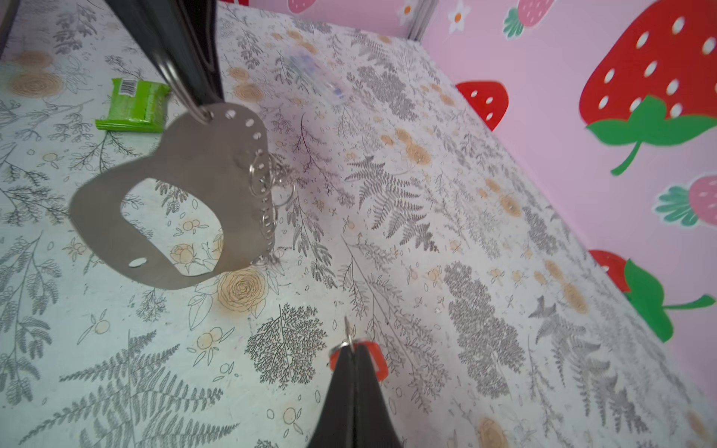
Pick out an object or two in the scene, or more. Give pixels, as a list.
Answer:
- keyring (186, 155)
- red key (375, 363)

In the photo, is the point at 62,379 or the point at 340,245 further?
the point at 340,245

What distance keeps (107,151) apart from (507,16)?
2.293ft

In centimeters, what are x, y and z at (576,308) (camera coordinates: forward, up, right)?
(34.1, -11.5, 30.2)

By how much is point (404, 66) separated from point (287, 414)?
2.019 feet

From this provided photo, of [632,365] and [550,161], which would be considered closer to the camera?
[632,365]

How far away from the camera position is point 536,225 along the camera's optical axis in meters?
0.412

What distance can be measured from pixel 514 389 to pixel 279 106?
421 mm

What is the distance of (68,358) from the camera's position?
162 millimetres

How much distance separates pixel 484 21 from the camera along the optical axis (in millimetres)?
554

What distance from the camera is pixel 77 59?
286 millimetres

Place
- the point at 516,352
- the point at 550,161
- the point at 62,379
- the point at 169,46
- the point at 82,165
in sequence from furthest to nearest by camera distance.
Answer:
the point at 550,161
the point at 516,352
the point at 82,165
the point at 62,379
the point at 169,46

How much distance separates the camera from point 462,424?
21.8 cm

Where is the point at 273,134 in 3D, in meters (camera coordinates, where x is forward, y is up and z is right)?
(0.325, 0.101, -0.104)

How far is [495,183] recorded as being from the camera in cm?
43.5

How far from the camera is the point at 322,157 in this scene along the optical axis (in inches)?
13.07

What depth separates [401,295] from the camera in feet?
0.868

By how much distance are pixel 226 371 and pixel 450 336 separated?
207 millimetres
